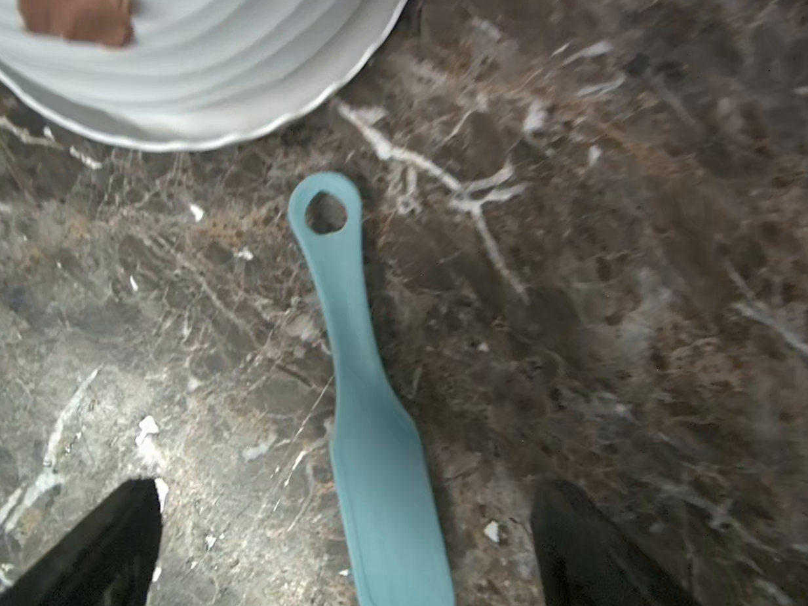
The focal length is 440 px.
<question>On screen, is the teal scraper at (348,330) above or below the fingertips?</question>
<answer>above</answer>
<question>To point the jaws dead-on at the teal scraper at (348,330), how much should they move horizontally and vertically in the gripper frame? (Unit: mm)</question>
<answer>2 right and 24 down</answer>
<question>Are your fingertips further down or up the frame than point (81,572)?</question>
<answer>up</answer>
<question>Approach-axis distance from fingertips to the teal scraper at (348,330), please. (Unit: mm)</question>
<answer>88</answer>
